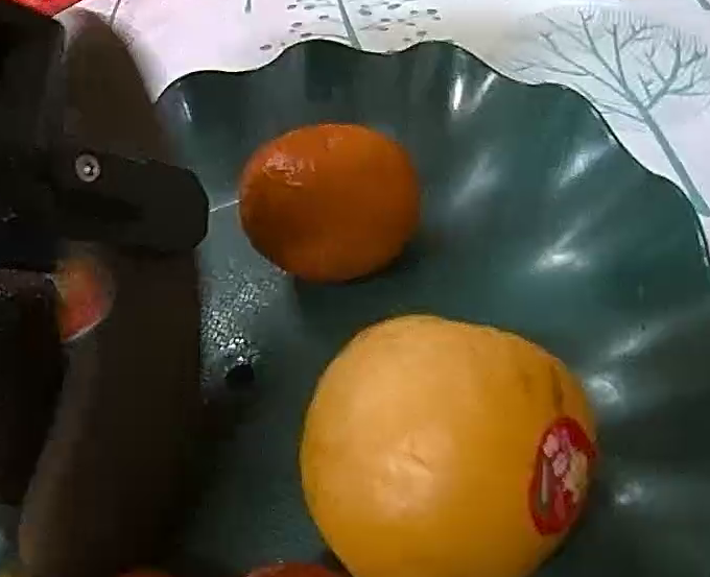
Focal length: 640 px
Input: Which is farther out, the surface at column 361, row 575 or the surface at column 168, row 375?
Output: The surface at column 168, row 375
Input: Which is farther out, the surface at column 109, row 54 or the surface at column 324, row 480?
Output: The surface at column 109, row 54
Input: Which is farther out, the surface at column 290, row 160 or the surface at column 406, row 115?
Output: The surface at column 406, row 115
Input: Work out how far the surface at column 445, row 573 is from the camera's viewpoint. Measure in cm.
Output: Roughly 9.5 cm
